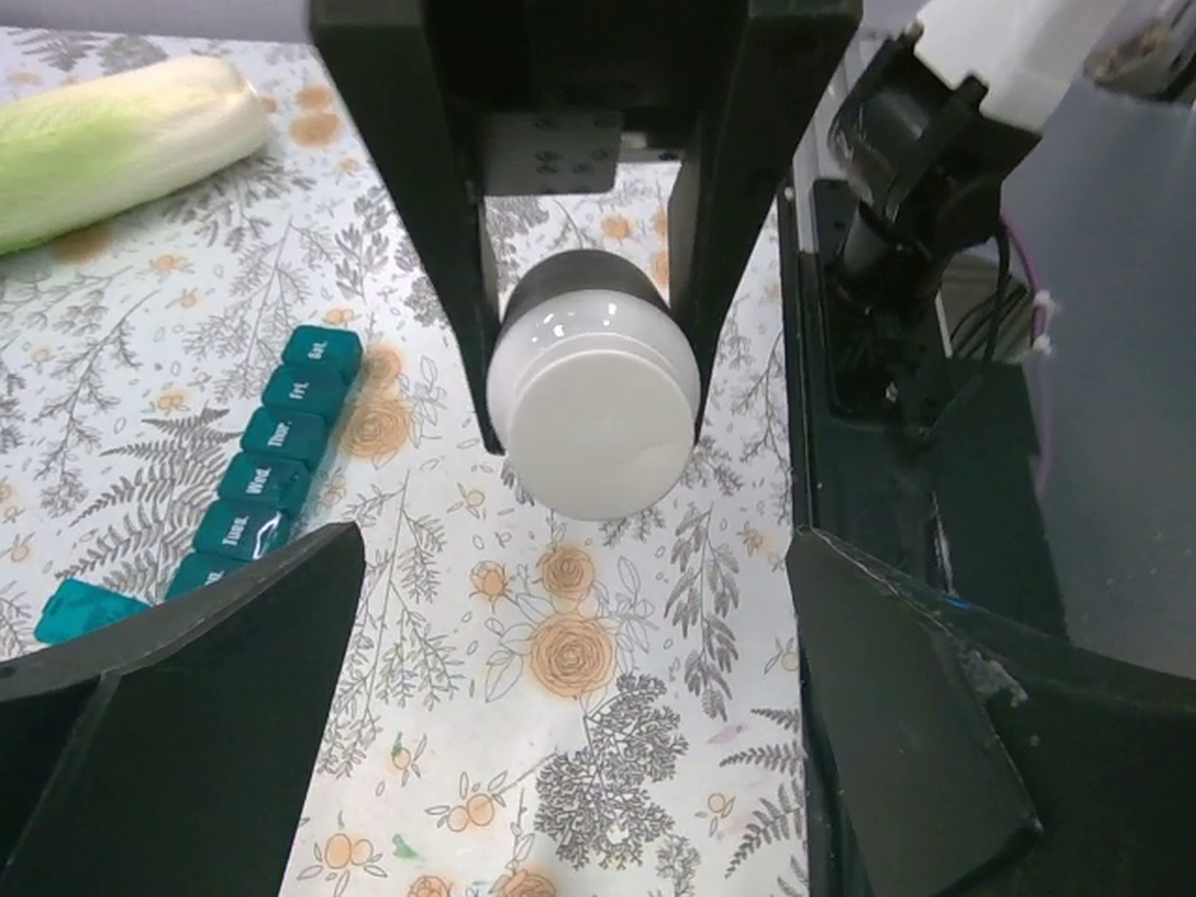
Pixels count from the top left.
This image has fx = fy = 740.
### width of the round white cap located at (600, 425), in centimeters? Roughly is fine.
about 4 centimeters

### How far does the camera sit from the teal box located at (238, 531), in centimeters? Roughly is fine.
about 35 centimeters

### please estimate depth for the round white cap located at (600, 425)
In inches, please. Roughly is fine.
about 6 inches

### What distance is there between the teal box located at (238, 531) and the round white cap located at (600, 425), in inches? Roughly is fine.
about 11 inches

